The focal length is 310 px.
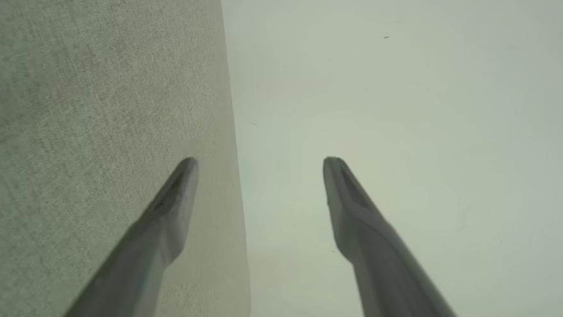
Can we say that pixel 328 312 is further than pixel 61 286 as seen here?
Yes

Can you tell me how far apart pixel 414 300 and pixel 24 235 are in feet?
0.463

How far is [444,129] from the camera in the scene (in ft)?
2.066

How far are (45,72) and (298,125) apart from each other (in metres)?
0.566

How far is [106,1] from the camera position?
0.149 m

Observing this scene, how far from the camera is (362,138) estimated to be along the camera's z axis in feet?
2.194

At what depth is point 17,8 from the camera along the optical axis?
10.4 centimetres

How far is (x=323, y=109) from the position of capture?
0.644 m

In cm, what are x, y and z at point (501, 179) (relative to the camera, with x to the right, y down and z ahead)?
(45.1, 4.3, 65.3)

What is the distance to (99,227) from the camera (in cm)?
15.7

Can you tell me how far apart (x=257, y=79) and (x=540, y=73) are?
19.60 inches

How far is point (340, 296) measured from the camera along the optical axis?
37.48 inches

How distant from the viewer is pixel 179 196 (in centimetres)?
8.5

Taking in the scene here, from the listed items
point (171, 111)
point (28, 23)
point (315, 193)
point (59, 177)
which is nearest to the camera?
point (28, 23)

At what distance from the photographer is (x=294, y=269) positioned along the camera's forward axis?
2.978 ft

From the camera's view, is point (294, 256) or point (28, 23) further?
point (294, 256)

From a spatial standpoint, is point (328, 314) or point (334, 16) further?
point (328, 314)

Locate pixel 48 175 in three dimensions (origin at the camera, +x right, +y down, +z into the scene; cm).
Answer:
(-10.0, 0.8, 12.4)

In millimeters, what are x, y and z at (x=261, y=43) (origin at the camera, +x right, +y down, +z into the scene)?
(-37, -215, 573)

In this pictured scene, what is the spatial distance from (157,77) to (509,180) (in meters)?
0.714

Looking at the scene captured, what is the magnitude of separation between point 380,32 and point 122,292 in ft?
1.952

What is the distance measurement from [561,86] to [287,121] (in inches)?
19.13

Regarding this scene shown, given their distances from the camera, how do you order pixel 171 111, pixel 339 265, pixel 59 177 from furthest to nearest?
pixel 339 265, pixel 171 111, pixel 59 177
